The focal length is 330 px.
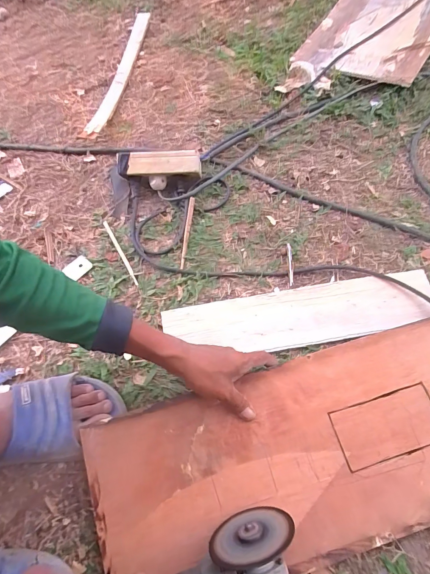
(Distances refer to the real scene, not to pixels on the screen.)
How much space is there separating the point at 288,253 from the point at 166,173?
0.909ft

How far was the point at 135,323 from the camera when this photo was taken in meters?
0.385

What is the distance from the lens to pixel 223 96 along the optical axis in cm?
78.0

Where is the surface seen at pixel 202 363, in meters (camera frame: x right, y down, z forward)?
(-0.016, 0.096, 0.397)

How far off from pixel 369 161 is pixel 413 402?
503 mm

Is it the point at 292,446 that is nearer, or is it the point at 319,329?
the point at 292,446

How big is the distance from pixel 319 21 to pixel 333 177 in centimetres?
53.1

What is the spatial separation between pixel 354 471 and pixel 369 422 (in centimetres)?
6.8

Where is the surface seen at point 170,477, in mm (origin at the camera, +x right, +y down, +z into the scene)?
(-59, 252, 415)

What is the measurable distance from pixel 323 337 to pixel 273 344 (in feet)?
0.268

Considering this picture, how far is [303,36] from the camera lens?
88.2cm

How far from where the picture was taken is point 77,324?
1.182ft

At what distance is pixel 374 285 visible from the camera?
54.8cm

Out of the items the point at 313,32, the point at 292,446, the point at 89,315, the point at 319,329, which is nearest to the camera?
the point at 89,315

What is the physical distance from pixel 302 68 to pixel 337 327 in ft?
2.101

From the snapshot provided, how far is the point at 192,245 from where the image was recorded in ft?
2.014

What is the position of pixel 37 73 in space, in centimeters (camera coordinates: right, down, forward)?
(-42.1, -50.5, 82.8)

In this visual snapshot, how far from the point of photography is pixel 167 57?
2.830 feet

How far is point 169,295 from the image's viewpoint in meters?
0.573

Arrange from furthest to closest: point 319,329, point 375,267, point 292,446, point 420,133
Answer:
point 420,133 → point 375,267 → point 319,329 → point 292,446

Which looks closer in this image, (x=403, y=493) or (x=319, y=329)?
(x=403, y=493)

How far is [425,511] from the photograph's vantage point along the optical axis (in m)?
0.391

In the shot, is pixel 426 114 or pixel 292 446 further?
pixel 426 114
